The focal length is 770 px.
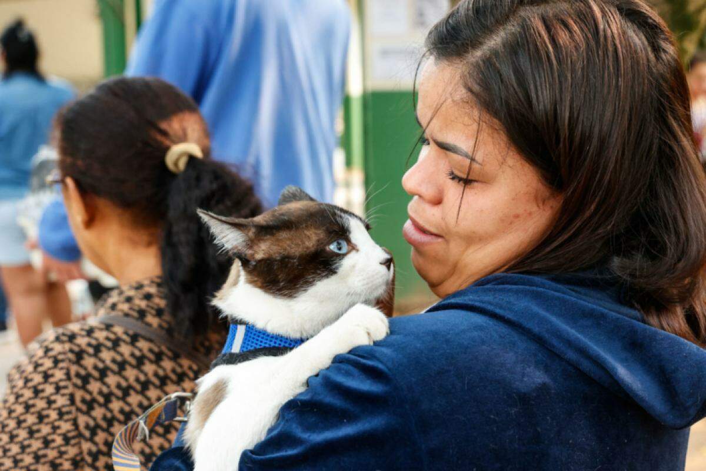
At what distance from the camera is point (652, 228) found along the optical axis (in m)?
1.44

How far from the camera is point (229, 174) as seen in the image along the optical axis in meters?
2.25

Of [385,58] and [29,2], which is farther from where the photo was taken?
[29,2]

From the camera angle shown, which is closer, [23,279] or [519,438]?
[519,438]

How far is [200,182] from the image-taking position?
2.17 metres

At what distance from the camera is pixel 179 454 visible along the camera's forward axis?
1.50 metres

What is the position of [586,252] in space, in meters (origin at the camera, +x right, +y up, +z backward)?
(0.43, -0.03, -1.41)

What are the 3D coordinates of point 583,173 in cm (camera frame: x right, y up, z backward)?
(42, 11, -139)

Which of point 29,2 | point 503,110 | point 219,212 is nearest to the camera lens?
point 503,110

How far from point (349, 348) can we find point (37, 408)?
94cm

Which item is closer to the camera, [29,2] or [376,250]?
[376,250]

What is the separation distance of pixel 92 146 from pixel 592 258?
58.0 inches

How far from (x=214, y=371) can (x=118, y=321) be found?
588 mm

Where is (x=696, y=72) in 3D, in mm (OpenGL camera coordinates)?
(2837, 1342, -6336)

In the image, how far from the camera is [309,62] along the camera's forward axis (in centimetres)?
332

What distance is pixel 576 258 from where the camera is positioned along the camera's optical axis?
1.42m

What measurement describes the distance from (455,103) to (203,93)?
1.85 metres

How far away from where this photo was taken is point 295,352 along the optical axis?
4.75ft

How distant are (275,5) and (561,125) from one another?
1.97m

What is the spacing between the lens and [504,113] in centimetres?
141

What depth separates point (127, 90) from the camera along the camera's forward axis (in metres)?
2.26

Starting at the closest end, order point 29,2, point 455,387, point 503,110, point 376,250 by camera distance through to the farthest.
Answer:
point 455,387
point 503,110
point 376,250
point 29,2

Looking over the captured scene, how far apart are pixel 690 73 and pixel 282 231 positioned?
18.4 ft
